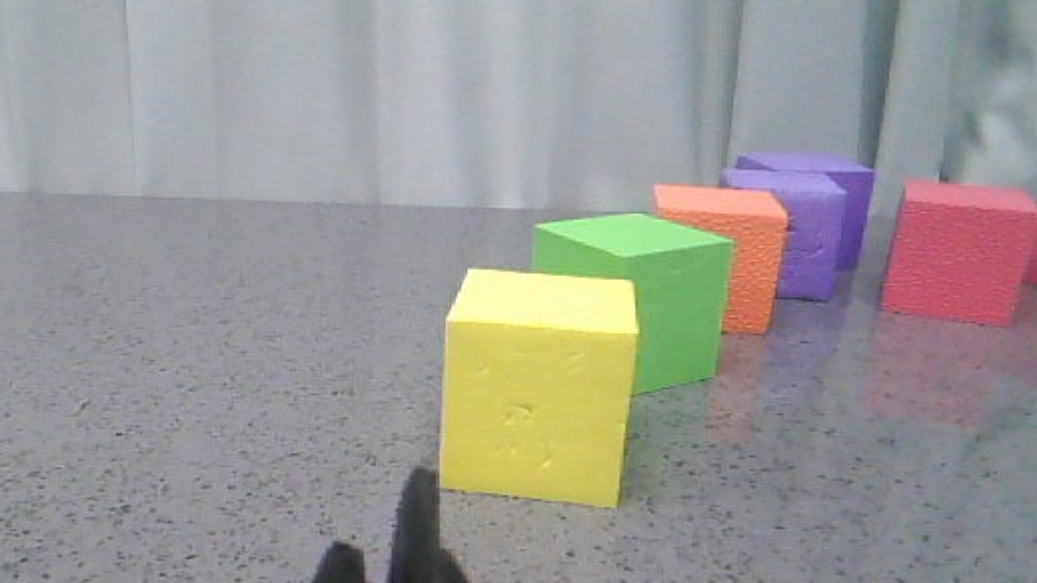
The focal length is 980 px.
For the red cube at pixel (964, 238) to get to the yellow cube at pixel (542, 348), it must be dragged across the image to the left.
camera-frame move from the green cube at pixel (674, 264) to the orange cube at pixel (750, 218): 5.5cm right, 3.1cm up and 6.9cm forward
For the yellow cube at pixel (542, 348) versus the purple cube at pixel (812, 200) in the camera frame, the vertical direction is down.
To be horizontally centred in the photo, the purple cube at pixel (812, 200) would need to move left.
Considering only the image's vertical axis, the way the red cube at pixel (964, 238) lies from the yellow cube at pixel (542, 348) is up.
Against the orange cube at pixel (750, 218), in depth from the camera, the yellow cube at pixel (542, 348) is closer.
